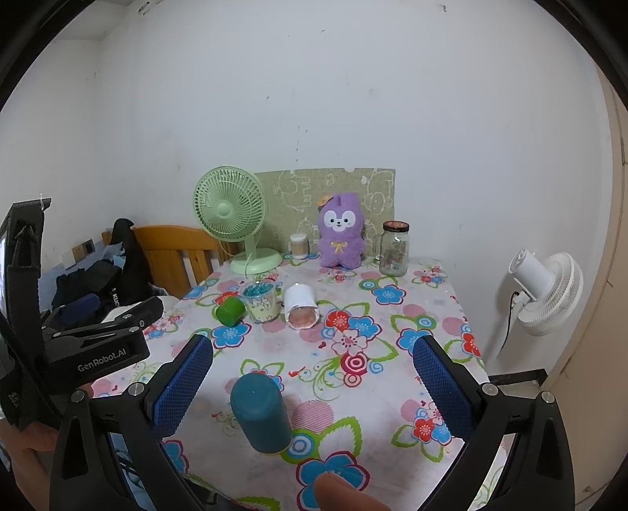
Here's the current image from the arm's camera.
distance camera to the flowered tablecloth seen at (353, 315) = 20 inches
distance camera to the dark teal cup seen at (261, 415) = 8 inches
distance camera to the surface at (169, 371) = 3 inches
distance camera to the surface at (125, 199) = 37 inches
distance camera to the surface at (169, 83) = 26 inches
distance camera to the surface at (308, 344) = 17 inches
